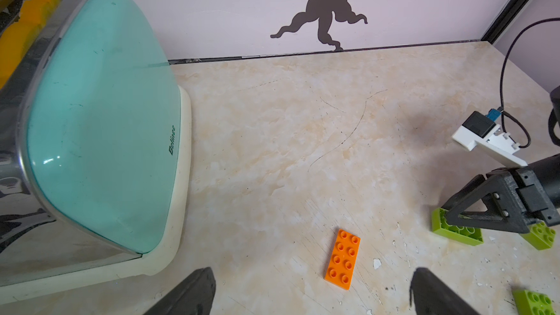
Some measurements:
Q: Question for the scene: gripper goes 100 millimetres ahead in its facing direction — is the lime-green brick at 466,235 still beyond it? Format: JSON
A: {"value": true}
Q: What's the straight-line gap from fingertip to the orange brick at 339,274? (Unit: mm) Roughly is fine. Format: JSON
A: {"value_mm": 196}
Q: Is the lime-green brick at 466,235 positioned to the left or right of the gripper in this frame? Format: JSON
A: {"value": "right"}
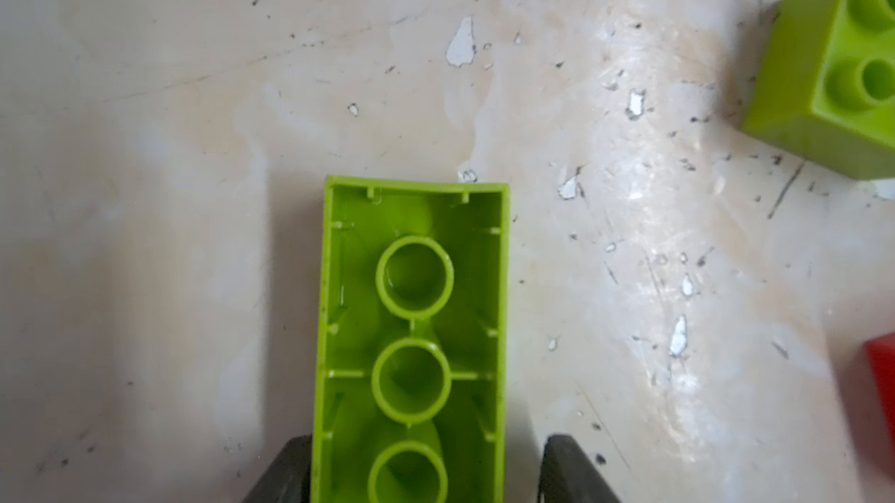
Q: Question for the scene: gripper goes 20 millimetres ahead in its facing direction — is the lime-green brick at 879,51 still beyond it? Format: JSON
A: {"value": true}
Q: Is the lime-green brick at 879,51 positioned to the left or right of the gripper in this frame? Format: JSON
A: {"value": "right"}
